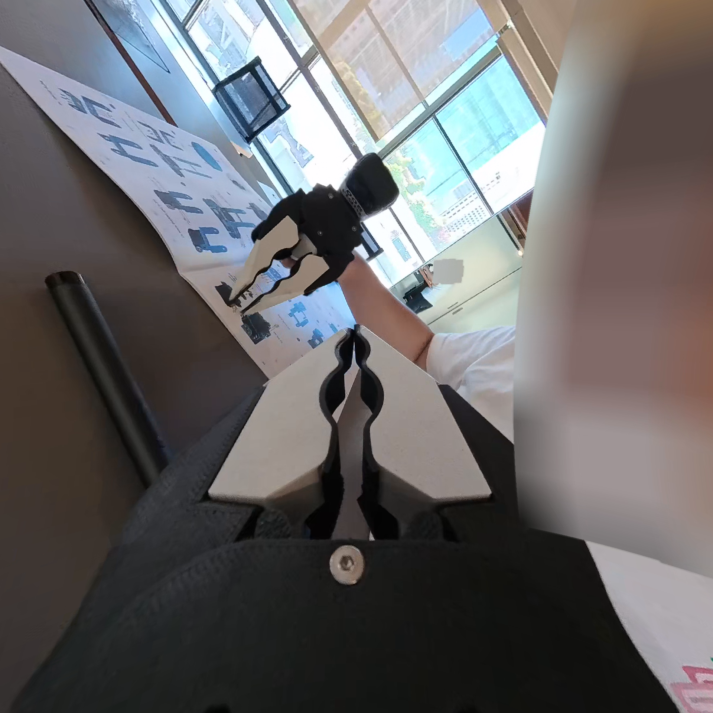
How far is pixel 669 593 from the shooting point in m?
0.181

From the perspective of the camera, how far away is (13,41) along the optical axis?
0.796 feet

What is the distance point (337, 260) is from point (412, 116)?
3563 millimetres

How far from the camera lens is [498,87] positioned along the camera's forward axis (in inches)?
108.18

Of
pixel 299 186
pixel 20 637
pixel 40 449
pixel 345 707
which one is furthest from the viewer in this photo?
pixel 299 186

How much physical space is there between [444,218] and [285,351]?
3.344 meters

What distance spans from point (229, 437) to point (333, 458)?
28 mm

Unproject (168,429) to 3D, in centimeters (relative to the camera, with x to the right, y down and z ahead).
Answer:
(-11.4, 4.4, 18.1)

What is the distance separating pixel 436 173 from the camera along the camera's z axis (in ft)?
10.083

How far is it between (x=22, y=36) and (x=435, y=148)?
137.20 inches

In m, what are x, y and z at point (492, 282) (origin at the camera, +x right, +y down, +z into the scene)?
(1.186, -0.644, 2.614)

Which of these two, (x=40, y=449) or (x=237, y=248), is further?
(x=237, y=248)

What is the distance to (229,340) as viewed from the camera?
0.267 metres

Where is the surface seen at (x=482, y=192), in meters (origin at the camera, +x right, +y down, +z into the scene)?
(1.263, -1.647, 3.006)

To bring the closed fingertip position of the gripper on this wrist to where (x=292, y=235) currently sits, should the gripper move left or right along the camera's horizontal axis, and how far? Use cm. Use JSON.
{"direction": "left", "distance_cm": 6.4}

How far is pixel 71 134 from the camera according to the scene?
0.235 m

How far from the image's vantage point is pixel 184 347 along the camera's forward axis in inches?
8.73

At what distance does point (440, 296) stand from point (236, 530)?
3.173 metres

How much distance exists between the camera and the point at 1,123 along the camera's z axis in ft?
0.644

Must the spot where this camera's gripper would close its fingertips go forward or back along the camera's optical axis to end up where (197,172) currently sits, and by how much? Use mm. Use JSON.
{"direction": "forward", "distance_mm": 219}

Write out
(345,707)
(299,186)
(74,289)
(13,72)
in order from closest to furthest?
1. (345,707)
2. (74,289)
3. (13,72)
4. (299,186)

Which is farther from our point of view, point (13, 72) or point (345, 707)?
point (13, 72)

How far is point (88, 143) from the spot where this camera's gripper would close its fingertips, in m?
0.287

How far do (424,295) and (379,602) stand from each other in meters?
3.394

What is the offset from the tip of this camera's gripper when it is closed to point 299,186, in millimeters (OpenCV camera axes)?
(-669, -1976, 3360)

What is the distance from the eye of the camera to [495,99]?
2781mm

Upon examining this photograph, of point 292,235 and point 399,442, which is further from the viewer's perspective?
point 292,235
